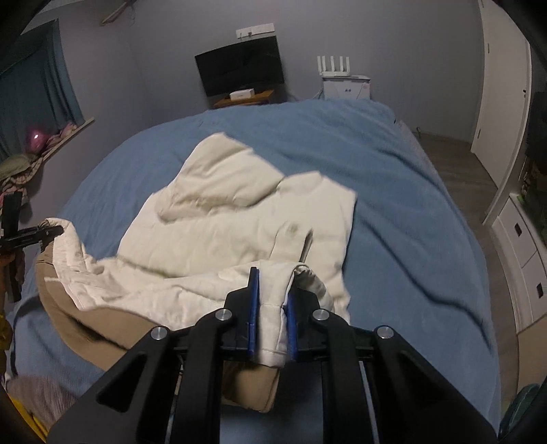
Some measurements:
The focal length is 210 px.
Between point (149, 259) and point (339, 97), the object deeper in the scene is point (339, 97).
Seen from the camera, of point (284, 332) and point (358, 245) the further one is point (358, 245).
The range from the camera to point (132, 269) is 387 mm.
